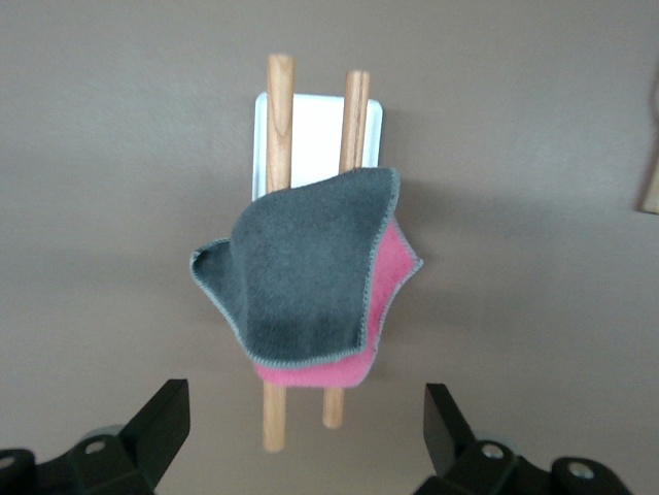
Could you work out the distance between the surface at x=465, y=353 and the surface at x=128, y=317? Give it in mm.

326 millimetres

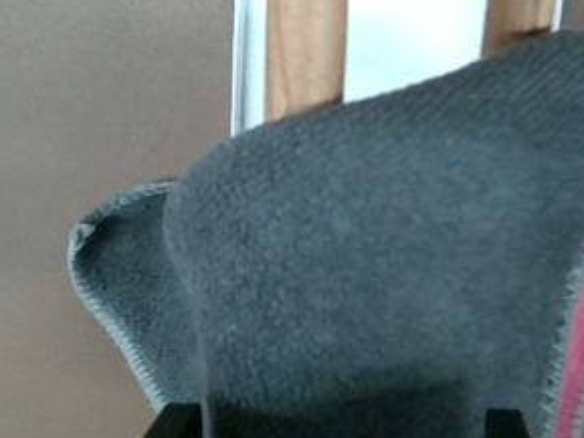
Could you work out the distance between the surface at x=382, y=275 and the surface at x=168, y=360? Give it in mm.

108 millimetres

